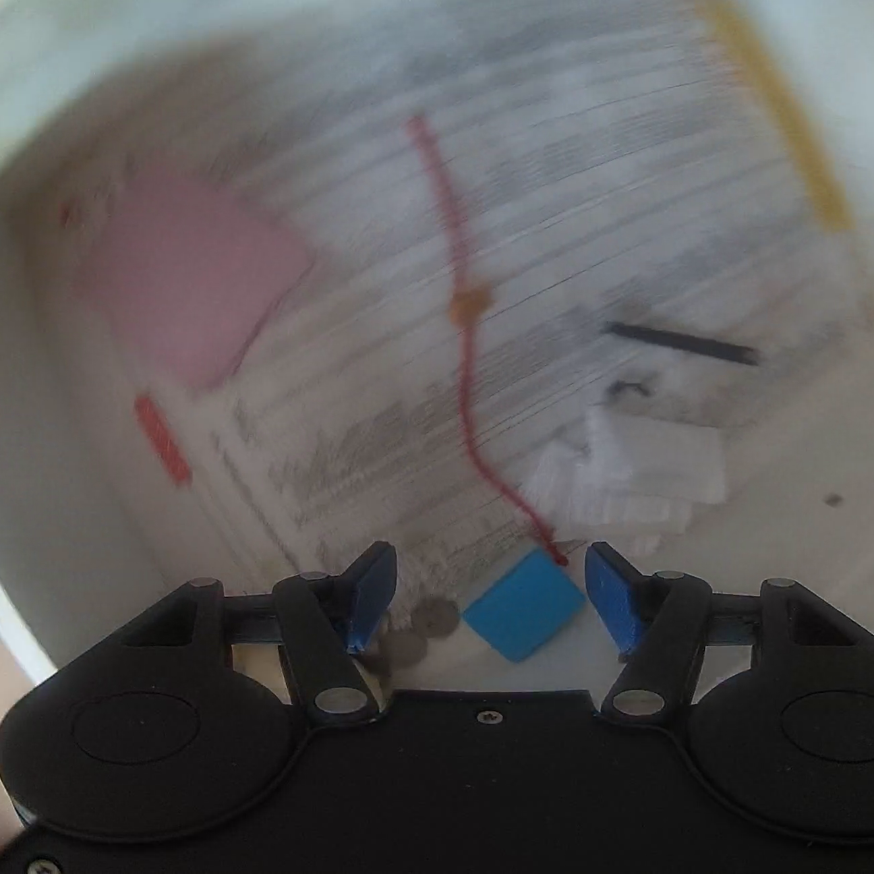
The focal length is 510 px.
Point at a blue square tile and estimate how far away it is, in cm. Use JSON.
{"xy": [523, 613], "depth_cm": 18.9}
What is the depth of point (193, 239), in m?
0.15
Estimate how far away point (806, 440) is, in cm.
20.8
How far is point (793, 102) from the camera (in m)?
0.18
